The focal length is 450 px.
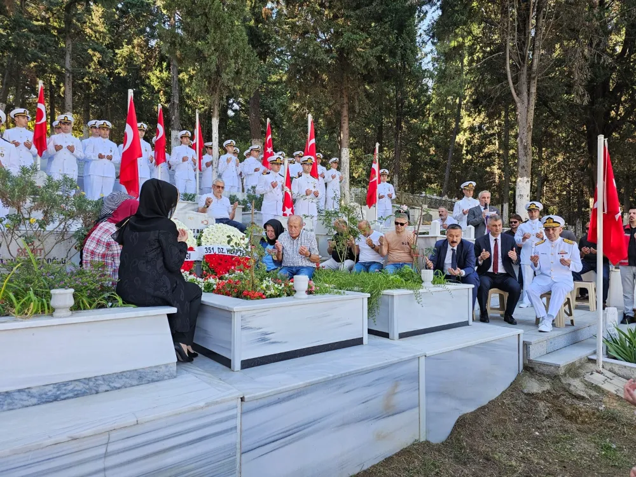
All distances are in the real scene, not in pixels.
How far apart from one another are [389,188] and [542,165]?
14620mm

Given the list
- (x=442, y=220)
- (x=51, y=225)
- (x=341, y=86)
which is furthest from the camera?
(x=341, y=86)

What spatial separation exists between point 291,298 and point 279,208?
6.02m

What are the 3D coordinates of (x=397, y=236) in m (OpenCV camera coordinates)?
(1.14, -0.02, 6.39)

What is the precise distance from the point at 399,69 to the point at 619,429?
1511 centimetres

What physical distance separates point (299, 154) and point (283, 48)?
15.5ft

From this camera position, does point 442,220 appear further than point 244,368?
Yes

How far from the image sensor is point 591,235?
21.5 feet

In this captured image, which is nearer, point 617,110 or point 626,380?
point 626,380

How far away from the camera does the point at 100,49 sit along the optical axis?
1698cm

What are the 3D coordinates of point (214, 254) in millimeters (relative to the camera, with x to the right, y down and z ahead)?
(-1185, 186, 5121)

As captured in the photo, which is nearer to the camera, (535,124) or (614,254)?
(614,254)

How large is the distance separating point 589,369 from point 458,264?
6.25ft

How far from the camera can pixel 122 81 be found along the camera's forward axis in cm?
2092

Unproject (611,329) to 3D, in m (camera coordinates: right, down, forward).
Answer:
(3.75, 1.17, 5.70)

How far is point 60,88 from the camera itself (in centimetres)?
2177

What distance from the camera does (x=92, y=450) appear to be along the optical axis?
221 cm

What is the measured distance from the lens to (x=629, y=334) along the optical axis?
215 inches

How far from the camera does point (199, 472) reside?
2.55 meters

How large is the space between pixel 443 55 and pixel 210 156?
8.96 m

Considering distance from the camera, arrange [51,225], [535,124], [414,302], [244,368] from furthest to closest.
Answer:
1. [535,124]
2. [51,225]
3. [414,302]
4. [244,368]

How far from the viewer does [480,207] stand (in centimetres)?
871

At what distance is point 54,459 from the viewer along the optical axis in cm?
211
